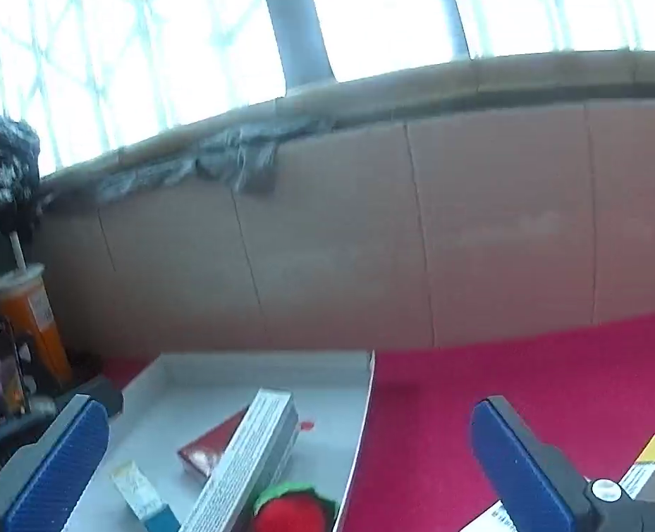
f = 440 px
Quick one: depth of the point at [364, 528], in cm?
26.9 cm or so.
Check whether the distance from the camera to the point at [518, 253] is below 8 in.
no
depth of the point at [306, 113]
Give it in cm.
Somewhere near 45.7 cm.
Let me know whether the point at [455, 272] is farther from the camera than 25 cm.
yes
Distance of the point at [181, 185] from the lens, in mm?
Somewhere near 481 mm.
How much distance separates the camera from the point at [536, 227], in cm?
The camera is 42.7 cm from the point at [536, 227].
